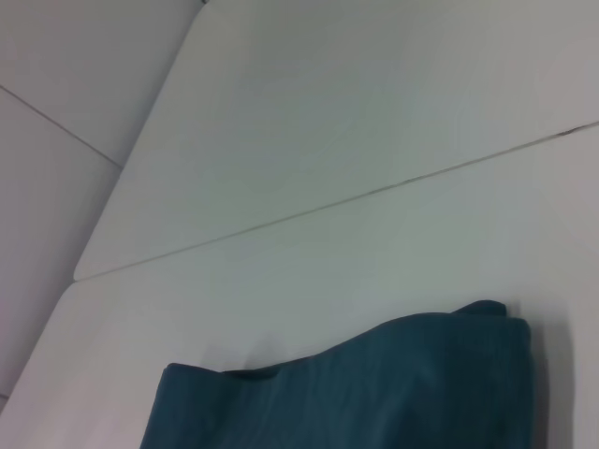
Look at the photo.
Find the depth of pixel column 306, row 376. It's roughly 35.0 centimeters from the lens.
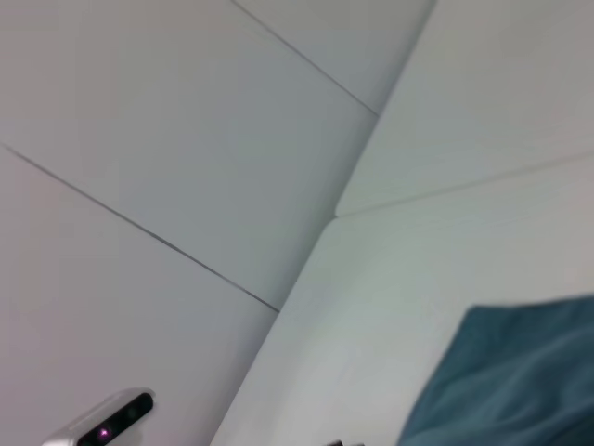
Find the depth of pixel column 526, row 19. It's roughly 70.4 centimeters from the lens.
